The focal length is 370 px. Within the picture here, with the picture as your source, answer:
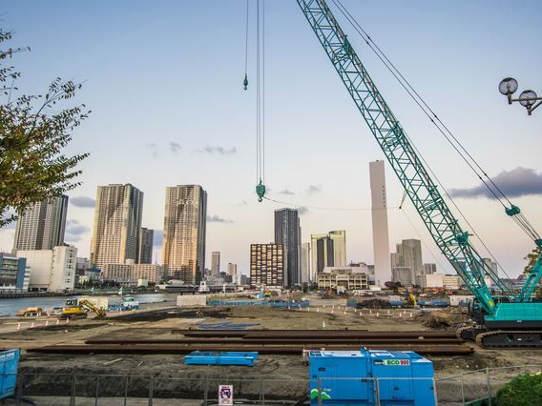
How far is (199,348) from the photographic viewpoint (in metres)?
27.9

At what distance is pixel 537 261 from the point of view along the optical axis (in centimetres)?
3259

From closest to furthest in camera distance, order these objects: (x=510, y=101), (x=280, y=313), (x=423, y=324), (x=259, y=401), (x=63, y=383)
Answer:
1. (x=510, y=101)
2. (x=259, y=401)
3. (x=63, y=383)
4. (x=423, y=324)
5. (x=280, y=313)

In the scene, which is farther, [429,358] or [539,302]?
[539,302]

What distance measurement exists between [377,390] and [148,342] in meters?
23.4

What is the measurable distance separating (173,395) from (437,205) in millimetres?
33373

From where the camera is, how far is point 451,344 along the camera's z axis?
96.3 ft

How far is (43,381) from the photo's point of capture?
802 inches

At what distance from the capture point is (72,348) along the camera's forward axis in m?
27.3

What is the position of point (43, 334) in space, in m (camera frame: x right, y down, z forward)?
(-23.09, 13.42, 37.19)

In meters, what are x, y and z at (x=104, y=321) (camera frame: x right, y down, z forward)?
(-22.05, 15.74, 48.50)

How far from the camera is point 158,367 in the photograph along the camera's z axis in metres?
22.6

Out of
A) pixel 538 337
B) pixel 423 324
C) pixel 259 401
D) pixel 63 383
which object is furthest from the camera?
pixel 423 324

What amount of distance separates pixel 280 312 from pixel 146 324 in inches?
1012

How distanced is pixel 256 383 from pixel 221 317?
3768 centimetres

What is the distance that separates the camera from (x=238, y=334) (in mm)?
34141

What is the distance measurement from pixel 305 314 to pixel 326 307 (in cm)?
2025

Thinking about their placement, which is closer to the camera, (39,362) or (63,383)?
(63,383)

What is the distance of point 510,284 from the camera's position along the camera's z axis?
3917cm

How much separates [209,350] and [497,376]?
18851 mm

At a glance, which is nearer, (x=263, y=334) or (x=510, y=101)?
(x=510, y=101)

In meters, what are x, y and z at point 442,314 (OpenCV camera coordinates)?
(21.03, 13.76, 44.70)

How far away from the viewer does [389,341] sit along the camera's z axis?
2882 centimetres
